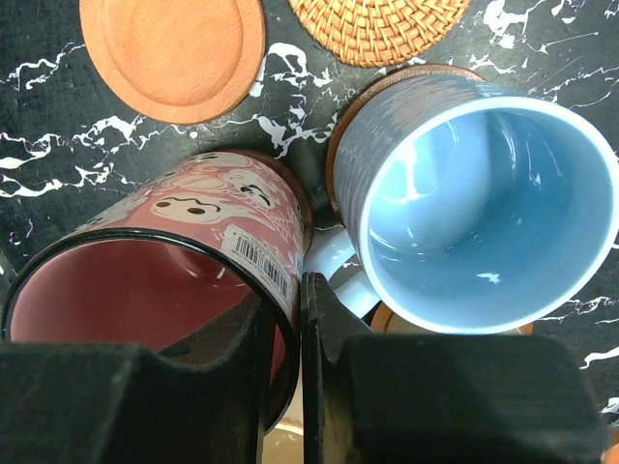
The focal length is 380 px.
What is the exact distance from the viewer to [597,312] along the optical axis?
0.26 m

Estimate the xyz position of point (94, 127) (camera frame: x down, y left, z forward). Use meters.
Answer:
(-0.061, 0.121, 0.211)

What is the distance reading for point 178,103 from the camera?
20.1cm

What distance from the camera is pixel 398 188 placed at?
20.9 centimetres

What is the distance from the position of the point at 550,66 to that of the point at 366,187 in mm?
147

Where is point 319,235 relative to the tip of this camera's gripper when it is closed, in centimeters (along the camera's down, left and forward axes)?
(-1.7, -1.4, 8.7)

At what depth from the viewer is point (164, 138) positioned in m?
0.21

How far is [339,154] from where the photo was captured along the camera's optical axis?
0.19m

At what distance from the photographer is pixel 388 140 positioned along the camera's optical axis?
132 millimetres

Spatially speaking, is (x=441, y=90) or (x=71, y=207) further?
(x=71, y=207)

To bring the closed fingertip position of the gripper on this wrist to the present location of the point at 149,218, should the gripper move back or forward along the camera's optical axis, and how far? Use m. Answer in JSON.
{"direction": "back", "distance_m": 0.043}

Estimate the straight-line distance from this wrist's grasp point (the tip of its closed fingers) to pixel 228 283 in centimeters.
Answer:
5.9

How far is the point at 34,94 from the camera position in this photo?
20.4 centimetres

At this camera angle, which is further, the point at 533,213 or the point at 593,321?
the point at 593,321

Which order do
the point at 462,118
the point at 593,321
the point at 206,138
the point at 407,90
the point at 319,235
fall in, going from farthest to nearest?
the point at 593,321, the point at 319,235, the point at 206,138, the point at 462,118, the point at 407,90

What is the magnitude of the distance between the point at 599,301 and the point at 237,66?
0.910 feet

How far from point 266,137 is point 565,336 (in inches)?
9.86

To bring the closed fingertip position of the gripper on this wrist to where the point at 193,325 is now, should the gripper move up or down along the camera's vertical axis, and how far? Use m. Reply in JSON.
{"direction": "down", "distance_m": 0.024}

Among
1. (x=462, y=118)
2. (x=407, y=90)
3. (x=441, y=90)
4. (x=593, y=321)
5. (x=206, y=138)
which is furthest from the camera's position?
(x=593, y=321)

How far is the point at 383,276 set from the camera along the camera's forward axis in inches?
5.91

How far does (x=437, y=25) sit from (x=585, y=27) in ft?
0.25

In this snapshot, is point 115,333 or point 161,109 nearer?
point 115,333

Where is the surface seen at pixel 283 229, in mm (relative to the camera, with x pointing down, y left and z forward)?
(-2, 10, 148)

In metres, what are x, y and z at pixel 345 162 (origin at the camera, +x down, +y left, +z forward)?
(-0.033, -0.016, 0.172)

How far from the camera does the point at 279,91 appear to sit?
0.670 ft

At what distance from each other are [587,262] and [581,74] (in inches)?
4.83

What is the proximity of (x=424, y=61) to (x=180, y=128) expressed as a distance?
0.14 metres
